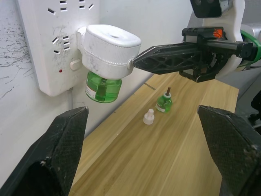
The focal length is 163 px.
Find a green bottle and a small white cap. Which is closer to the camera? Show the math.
Green bottle: at (103, 86), depth ≈ 18.0 cm
Small white cap: at (148, 117), depth ≈ 40.8 cm
Comparison: 18.0 < 40.8
Answer: green bottle
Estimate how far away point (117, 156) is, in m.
0.35
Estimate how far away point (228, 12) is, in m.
0.16
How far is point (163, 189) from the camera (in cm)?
30.3
